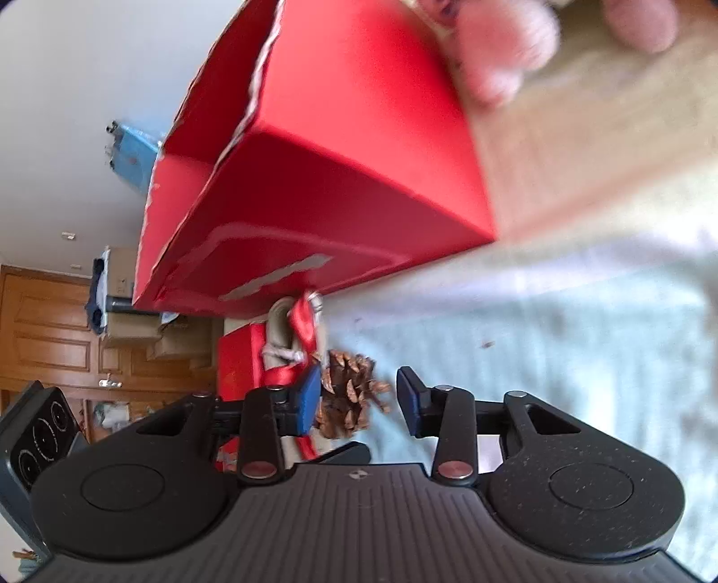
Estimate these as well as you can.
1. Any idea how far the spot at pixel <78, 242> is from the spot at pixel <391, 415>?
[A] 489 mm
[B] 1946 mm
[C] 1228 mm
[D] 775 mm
B
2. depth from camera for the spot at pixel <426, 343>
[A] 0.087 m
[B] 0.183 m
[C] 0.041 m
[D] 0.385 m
B
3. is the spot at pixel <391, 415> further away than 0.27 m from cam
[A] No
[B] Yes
A
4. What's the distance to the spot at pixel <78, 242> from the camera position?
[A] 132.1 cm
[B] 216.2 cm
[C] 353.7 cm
A
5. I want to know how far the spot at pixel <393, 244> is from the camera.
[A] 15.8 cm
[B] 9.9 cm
A
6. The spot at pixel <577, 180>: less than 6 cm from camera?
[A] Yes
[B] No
B
